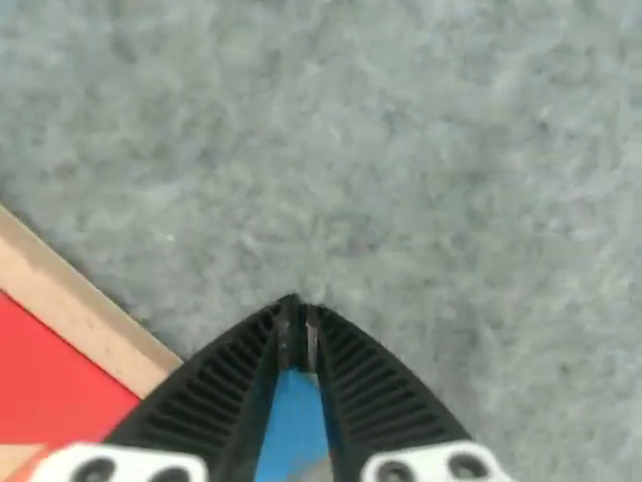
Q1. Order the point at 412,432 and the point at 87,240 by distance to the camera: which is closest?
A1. the point at 412,432

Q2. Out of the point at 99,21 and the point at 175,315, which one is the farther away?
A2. the point at 175,315

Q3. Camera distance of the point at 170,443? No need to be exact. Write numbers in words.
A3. eight centimetres

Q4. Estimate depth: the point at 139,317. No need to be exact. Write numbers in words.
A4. twelve centimetres

